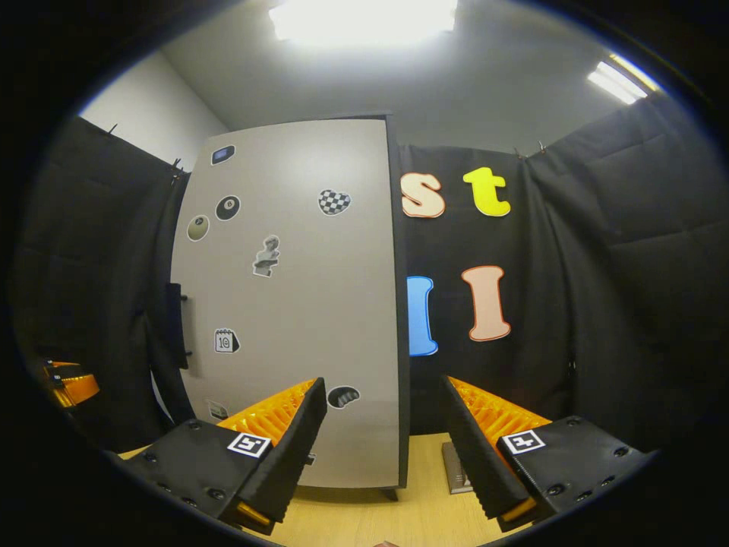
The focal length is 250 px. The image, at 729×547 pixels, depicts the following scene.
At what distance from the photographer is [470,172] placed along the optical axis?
35.61 inches

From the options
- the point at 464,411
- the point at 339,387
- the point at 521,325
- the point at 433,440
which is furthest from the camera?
the point at 521,325

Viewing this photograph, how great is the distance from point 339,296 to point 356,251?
79mm

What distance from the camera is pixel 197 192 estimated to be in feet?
1.307

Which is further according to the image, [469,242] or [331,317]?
[469,242]

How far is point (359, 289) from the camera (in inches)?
13.66

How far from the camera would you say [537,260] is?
72.9 cm

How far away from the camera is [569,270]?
0.619m

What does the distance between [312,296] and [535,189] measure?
102.5 cm

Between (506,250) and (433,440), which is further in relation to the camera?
(506,250)

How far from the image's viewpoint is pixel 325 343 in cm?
33.7

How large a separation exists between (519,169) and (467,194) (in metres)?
0.359

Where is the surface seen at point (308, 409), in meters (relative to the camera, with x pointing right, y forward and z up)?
(-0.032, 0.110, -0.082)

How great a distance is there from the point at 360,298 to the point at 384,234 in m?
0.115

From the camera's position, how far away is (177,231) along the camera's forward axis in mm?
389

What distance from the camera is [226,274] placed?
1.210ft

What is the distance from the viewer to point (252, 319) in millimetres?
353

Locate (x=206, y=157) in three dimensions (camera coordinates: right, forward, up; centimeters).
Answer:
(-37.0, 40.9, 30.3)

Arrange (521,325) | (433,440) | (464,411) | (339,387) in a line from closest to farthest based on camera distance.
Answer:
(464,411)
(339,387)
(433,440)
(521,325)

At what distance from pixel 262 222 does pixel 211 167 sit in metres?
0.234

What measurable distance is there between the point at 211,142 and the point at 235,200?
0.799 feet

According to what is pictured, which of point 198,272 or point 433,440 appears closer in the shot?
point 198,272

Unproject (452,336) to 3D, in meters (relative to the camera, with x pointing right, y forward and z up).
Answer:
(0.299, 0.759, -0.242)
